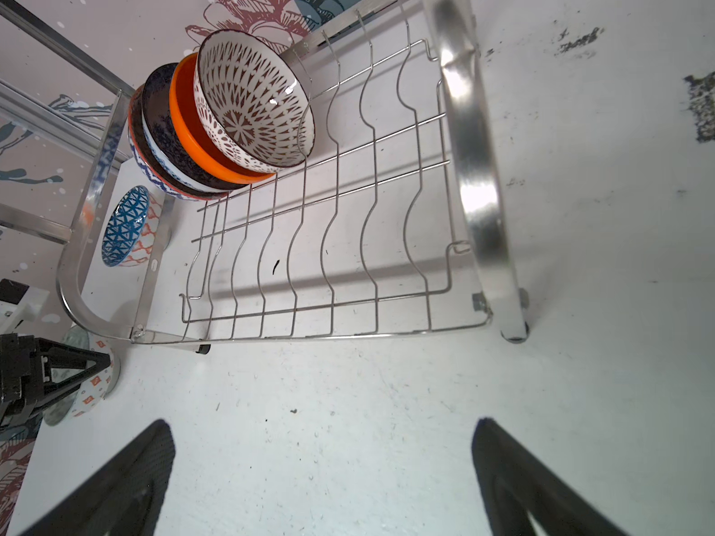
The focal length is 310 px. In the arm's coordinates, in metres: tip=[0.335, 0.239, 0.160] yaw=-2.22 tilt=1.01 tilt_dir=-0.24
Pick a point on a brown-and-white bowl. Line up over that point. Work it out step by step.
Brown-and-white bowl: at (251, 97)
Going straight down, the gripper lands at: (434, 418)
Offset right in the picture ≈ -0.114 m
Offset up in the picture ≈ 0.265 m
Picture right, in the arm's axes = (cos(yaw), sin(yaw)) = (cos(-2.22), sin(-2.22)) = (-0.605, -0.797)
Picture up, in the arm's axes = (-sin(yaw), cos(yaw)) = (0.797, -0.605)
Move = offset right · picture right + offset up · picture up = -0.114 · (-0.605, -0.797) + 0.265 · (0.797, -0.605) = (0.280, -0.069) m
Target = tip + move = (0.335, 0.239) + (0.280, -0.069) = (0.615, 0.170) m
Length of the move = √(0.280² + (-0.069)²) = 0.288 m
Lined up before moving (within 0.02 m)? 0.288 ≥ 0.02, so no
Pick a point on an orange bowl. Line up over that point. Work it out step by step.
Orange bowl: at (203, 150)
Going straight down, the gripper lands at: (434, 418)
Offset right in the picture ≈ -0.124 m
Offset up in the picture ≈ 0.183 m
Picture right, in the arm's axes = (cos(yaw), sin(yaw)) = (cos(-2.22), sin(-2.22)) = (-0.605, -0.797)
Picture up, in the arm's axes = (-sin(yaw), cos(yaw)) = (0.797, -0.605)
Move = offset right · picture right + offset up · picture up = -0.124 · (-0.605, -0.797) + 0.183 · (0.797, -0.605) = (0.221, -0.012) m
Target = tip + move = (0.335, 0.239) + (0.221, -0.012) = (0.556, 0.227) m
Length of the move = √(0.221² + (-0.012)²) = 0.221 m
Lined up before moving (within 0.02 m)? 0.221 ≥ 0.02, so no
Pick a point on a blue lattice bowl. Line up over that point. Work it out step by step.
Blue lattice bowl: at (136, 248)
Going straight down, the gripper lands at: (434, 418)
Offset right in the picture ≈ -0.343 m
Offset up in the picture ≈ 0.188 m
Picture right, in the arm's axes = (cos(yaw), sin(yaw)) = (cos(-2.22), sin(-2.22)) = (-0.605, -0.797)
Picture up, in the arm's axes = (-sin(yaw), cos(yaw)) = (0.797, -0.605)
Move = offset right · picture right + offset up · picture up = -0.343 · (-0.605, -0.797) + 0.188 · (0.797, -0.605) = (0.357, 0.160) m
Target = tip + move = (0.335, 0.239) + (0.357, 0.160) = (0.692, 0.399) m
Length of the move = √(0.357² + 0.160²) = 0.391 m
Lined up before moving (within 0.02 m)? 0.391 ≥ 0.02, so no
